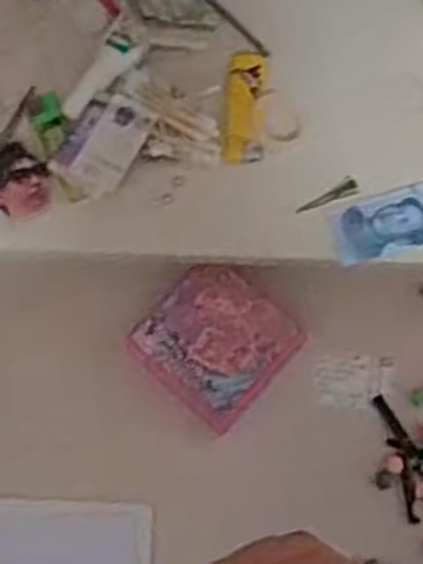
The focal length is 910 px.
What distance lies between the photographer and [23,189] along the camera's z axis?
58.8 cm

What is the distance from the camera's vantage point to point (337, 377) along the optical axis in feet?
2.194

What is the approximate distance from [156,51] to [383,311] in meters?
0.271

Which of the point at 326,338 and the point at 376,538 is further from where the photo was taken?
the point at 326,338

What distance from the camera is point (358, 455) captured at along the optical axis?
0.654 m

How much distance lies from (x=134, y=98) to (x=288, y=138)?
0.345ft

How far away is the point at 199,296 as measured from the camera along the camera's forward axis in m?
0.648

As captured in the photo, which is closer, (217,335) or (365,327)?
(217,335)

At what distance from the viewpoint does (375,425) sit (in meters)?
0.657

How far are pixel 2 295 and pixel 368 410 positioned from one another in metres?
0.290

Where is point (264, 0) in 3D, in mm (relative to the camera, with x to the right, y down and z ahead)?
(38, -200, 636)

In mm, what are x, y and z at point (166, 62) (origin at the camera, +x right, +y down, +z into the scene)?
(-31, -152, 620)

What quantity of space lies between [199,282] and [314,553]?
0.250 m

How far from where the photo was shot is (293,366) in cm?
67.6

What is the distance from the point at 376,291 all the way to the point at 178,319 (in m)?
0.176

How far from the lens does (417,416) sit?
25.65 inches

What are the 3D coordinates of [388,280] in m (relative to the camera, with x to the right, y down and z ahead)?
(0.141, -0.002, 0.726)

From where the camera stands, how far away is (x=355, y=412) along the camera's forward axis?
66.1 centimetres

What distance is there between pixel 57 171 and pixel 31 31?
0.112 m

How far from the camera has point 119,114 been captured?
586 millimetres
